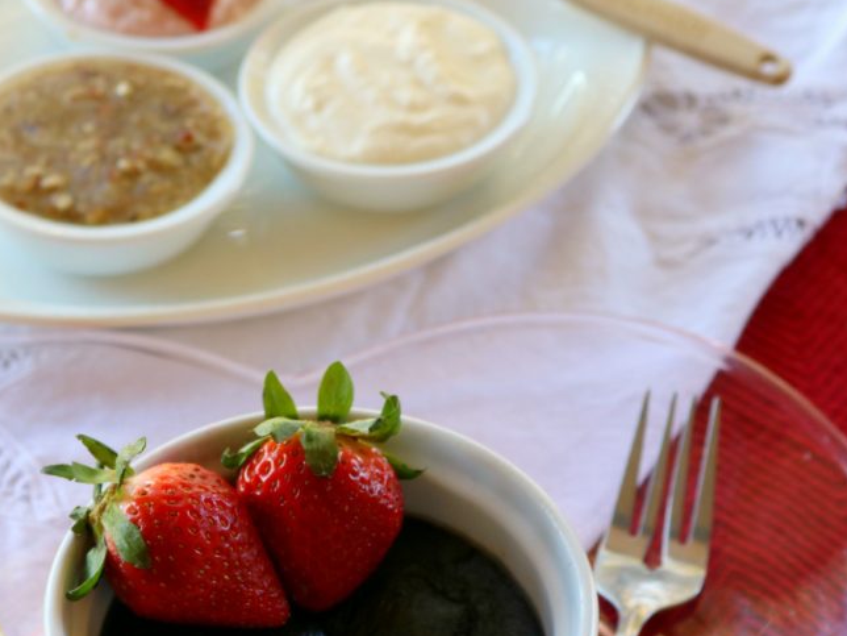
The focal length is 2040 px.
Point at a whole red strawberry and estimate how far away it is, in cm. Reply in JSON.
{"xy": [321, 489], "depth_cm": 35.3}
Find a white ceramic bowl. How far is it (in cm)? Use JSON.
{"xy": [104, 237], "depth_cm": 51.1}
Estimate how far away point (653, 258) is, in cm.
52.9
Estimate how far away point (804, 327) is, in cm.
51.0
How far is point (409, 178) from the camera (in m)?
0.53
